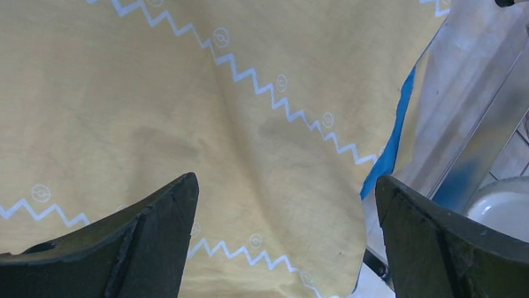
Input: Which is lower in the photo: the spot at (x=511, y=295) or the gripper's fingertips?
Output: The spot at (x=511, y=295).
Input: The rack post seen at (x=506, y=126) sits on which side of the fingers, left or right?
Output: Right.
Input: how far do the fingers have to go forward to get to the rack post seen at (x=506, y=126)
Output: 83 mm.
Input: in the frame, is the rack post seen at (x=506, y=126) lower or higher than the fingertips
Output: Higher.
